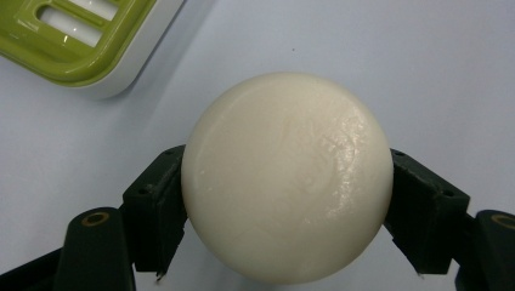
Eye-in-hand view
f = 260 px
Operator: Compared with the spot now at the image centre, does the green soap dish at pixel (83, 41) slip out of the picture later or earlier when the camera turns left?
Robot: later
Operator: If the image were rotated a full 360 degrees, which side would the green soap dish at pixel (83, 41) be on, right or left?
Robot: left
